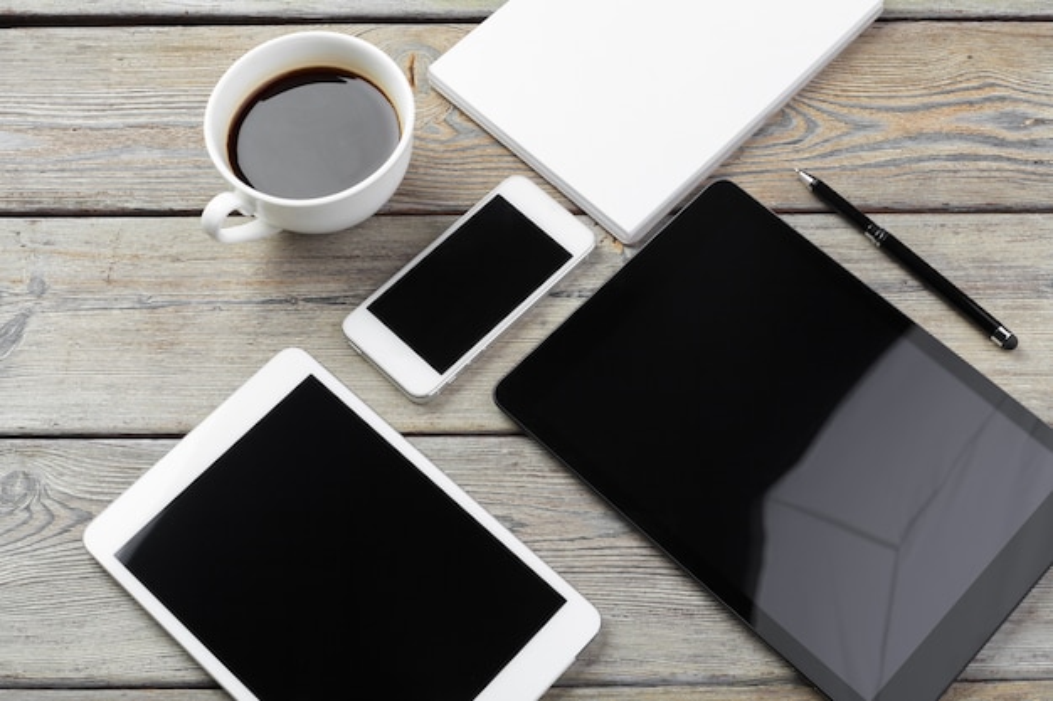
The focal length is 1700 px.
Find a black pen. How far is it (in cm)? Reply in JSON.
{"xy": [914, 263], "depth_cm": 79.3}
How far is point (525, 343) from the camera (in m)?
0.792
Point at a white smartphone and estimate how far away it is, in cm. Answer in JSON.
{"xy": [468, 288], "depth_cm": 78.4}
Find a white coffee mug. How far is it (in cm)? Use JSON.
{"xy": [313, 207], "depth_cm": 73.9}
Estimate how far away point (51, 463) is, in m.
0.778
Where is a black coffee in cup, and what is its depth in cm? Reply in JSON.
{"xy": [312, 133], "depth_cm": 77.4}
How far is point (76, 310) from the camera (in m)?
0.799
